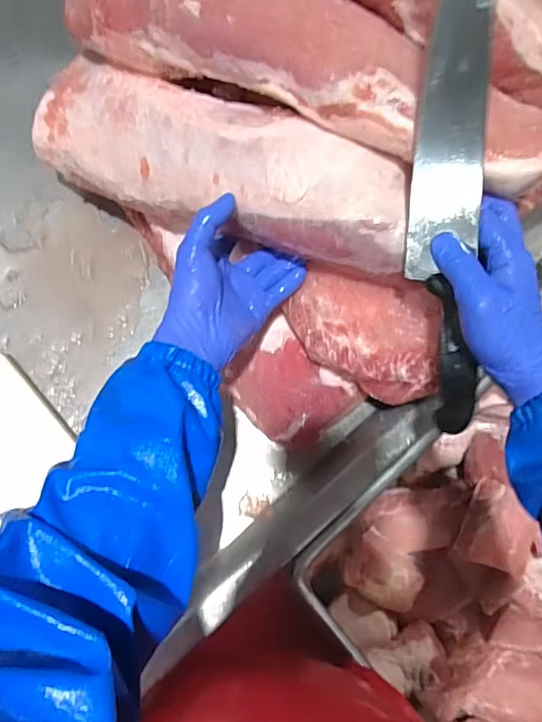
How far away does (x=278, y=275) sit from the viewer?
499mm

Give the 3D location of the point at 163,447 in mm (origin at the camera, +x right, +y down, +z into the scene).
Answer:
(-71, 57, 357)

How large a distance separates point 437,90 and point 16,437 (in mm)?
498

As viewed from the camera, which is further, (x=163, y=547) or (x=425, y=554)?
(x=425, y=554)

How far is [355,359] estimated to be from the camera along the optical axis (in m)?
0.490

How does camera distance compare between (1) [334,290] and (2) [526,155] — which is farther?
(1) [334,290]

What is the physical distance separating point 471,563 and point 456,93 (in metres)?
0.743

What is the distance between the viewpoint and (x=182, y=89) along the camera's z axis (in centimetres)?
49.6

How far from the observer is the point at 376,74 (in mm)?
407

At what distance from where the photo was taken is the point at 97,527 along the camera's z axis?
0.331 meters

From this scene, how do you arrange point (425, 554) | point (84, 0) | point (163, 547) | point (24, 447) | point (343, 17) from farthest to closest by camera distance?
point (425, 554) > point (24, 447) > point (84, 0) > point (343, 17) > point (163, 547)

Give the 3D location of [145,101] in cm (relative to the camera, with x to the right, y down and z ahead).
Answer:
(-11.7, -24.3, 50.2)

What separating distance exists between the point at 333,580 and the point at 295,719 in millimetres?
724

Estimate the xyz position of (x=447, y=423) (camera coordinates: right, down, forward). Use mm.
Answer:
(146, 52, 443)

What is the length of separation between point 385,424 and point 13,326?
0.420m

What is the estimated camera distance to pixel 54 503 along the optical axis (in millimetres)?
332

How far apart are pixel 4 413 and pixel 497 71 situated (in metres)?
0.557

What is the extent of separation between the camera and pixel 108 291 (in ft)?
1.981

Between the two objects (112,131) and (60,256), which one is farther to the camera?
(60,256)

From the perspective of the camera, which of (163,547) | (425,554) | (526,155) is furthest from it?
(425,554)

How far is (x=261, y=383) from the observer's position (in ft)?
1.745

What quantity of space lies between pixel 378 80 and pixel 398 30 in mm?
69

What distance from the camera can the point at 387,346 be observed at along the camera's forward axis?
477mm
